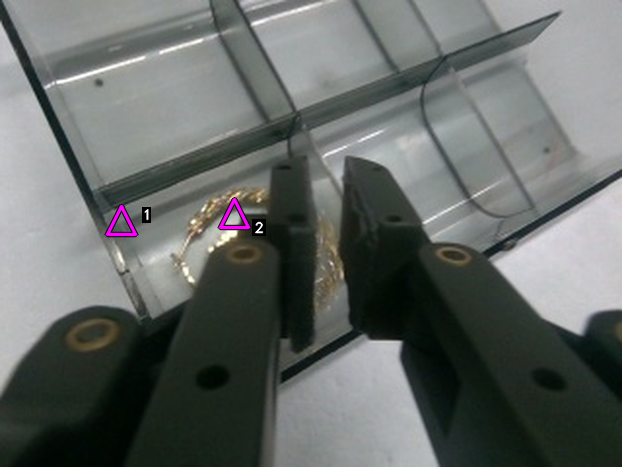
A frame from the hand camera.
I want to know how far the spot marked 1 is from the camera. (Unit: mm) 128
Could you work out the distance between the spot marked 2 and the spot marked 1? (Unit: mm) 35
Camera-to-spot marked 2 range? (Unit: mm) 139
